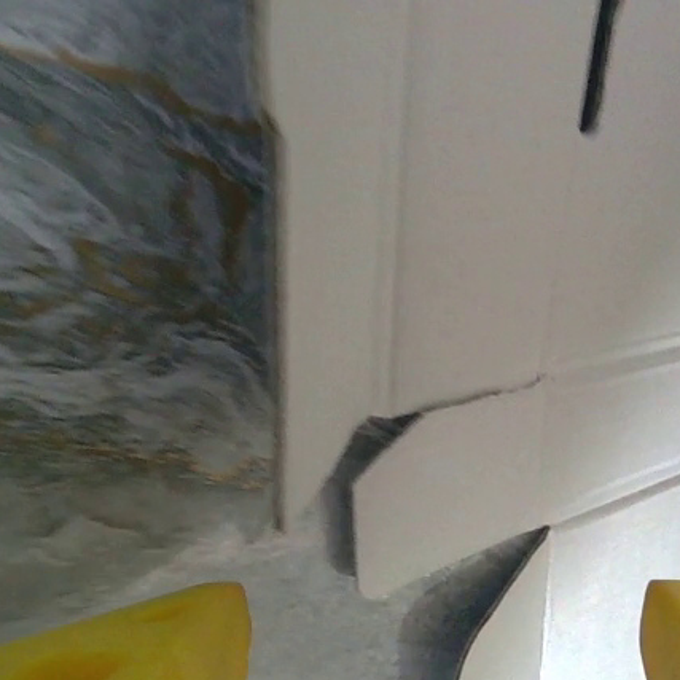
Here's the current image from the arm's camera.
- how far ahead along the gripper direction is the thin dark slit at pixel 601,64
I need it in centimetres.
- 7.5 cm
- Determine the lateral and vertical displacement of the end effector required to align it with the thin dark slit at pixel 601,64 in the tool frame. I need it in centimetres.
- 3.2 cm right and 7.6 cm up
